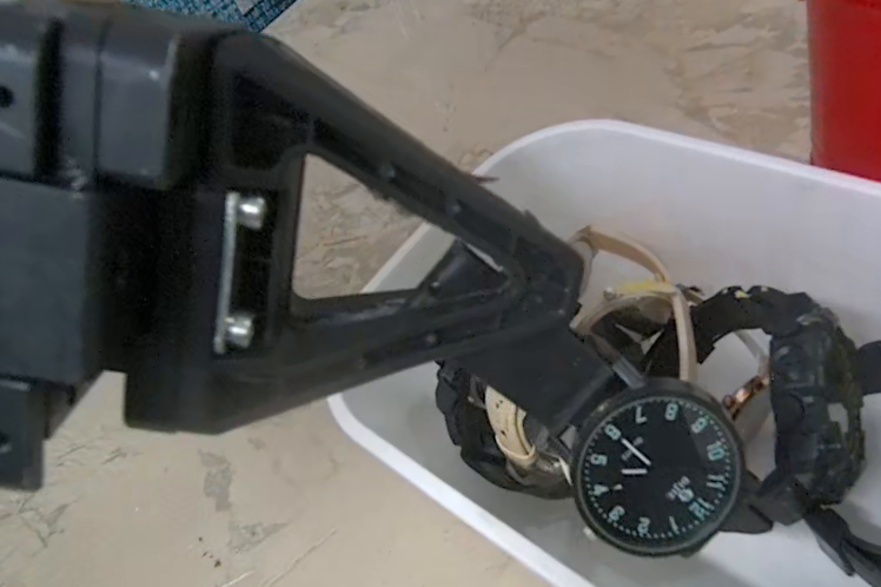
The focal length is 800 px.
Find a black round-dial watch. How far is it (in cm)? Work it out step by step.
Pixel: (653, 473)
Opposite edges: (578, 511), (736, 432)
Size in the image = √((736 − 578)² + (511 − 432)²) = 177 px
True size ≈ 4.4 cm
Depth = focal length × true size / size in the image = 800 × 4.4 / 177 = 19.9 cm
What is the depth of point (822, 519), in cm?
24.8
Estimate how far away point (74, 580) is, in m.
0.367
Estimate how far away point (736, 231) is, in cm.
32.3
